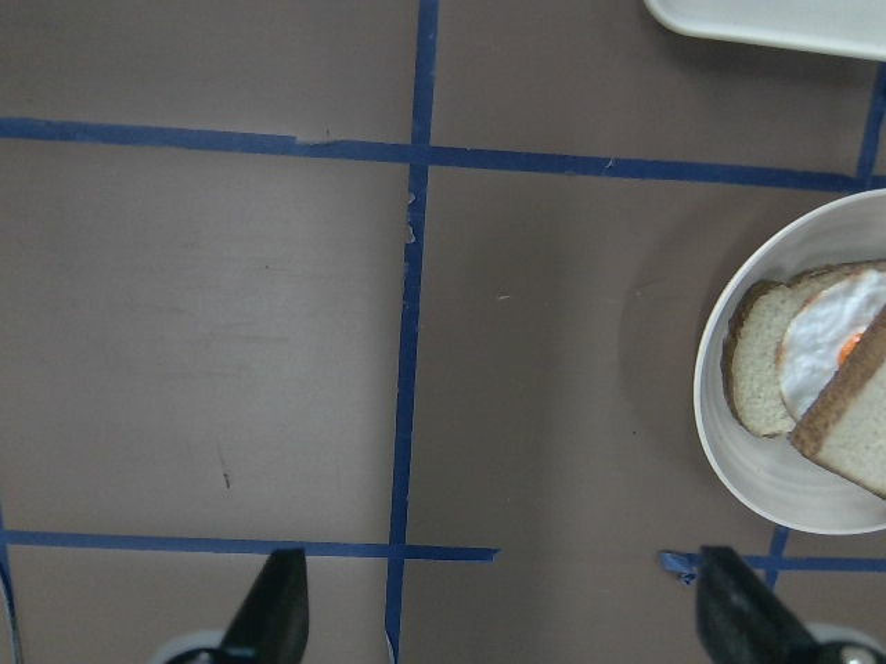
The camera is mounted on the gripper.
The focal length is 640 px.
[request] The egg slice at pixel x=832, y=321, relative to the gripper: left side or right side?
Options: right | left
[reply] right
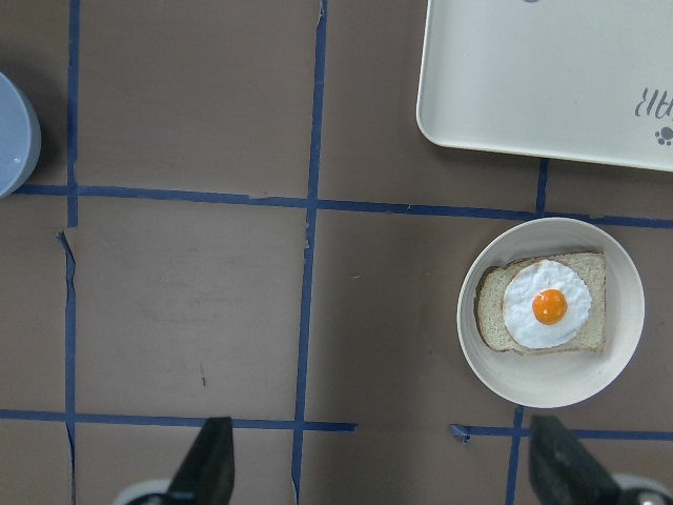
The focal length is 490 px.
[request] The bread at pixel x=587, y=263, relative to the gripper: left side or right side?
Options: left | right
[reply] right
